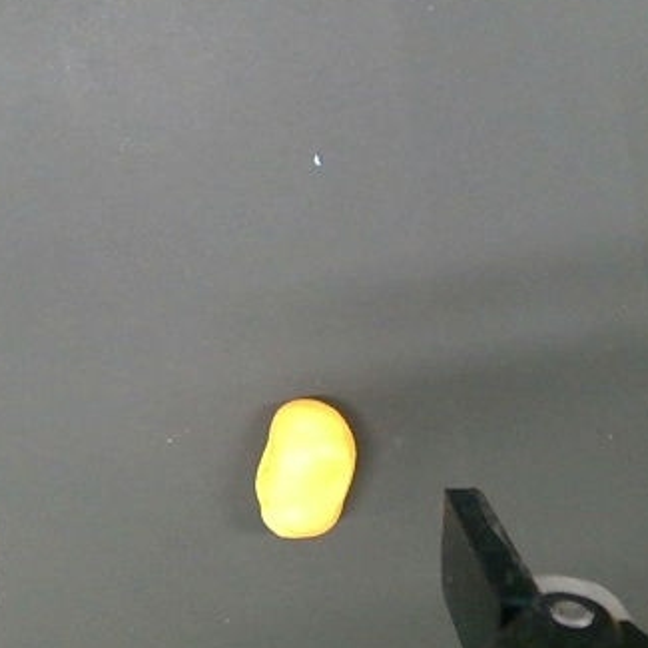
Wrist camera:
A gripper closing on the potato at (304, 467) needs an opening of about 0.061m.
The longest side of the potato at (304, 467) is approximately 0.092m.
From the lens, the potato at (304, 467) is about 0.491m away.
